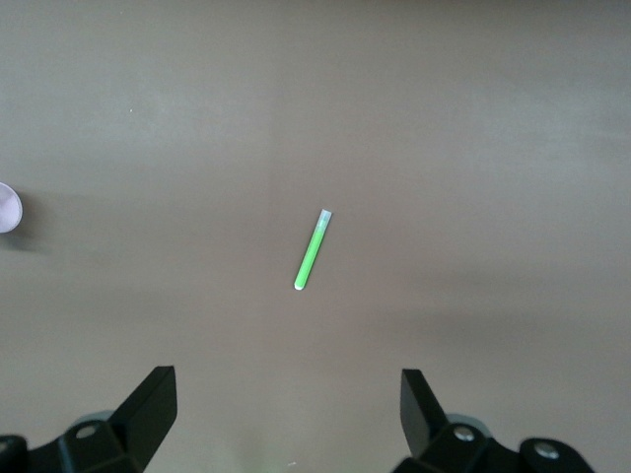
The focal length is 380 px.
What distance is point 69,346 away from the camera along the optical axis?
0.64 meters

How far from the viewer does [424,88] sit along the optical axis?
0.56 metres

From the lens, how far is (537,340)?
0.62 m

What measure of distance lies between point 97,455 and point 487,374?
0.66 m

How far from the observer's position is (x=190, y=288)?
0.61 meters

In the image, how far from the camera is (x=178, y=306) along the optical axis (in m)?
0.62

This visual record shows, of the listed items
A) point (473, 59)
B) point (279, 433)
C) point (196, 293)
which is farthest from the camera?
point (279, 433)

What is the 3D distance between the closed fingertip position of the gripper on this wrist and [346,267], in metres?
0.44

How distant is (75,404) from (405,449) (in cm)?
57.7

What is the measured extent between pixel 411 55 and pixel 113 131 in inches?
18.05

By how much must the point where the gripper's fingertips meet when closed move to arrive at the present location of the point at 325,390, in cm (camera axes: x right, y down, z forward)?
(2.4, 19.8, 47.7)

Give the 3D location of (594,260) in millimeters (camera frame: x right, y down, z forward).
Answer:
(436, 36, 596)

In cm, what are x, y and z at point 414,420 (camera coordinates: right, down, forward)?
(3.3, 6.2, 12.8)

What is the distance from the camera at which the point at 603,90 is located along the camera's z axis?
1.819ft

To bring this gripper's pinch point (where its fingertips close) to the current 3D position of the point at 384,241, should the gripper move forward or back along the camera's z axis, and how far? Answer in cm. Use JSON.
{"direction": "forward", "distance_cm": 43.3}

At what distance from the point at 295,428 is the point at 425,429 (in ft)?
1.99

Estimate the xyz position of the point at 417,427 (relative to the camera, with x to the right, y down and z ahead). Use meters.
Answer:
(0.033, 0.062, 0.124)

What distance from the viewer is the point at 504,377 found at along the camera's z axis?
0.63 meters

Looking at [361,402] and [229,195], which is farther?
[361,402]

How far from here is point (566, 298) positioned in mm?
607

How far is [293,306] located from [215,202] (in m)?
0.21

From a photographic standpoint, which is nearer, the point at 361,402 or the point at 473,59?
the point at 473,59

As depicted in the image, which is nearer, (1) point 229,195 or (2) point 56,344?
(1) point 229,195

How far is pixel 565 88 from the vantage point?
55.5 centimetres

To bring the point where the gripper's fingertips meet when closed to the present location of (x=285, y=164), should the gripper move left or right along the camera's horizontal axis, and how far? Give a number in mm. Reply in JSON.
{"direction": "left", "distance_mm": 38}

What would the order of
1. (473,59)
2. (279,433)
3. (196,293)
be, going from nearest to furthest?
(473,59) → (196,293) → (279,433)

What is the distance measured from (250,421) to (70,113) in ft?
1.88
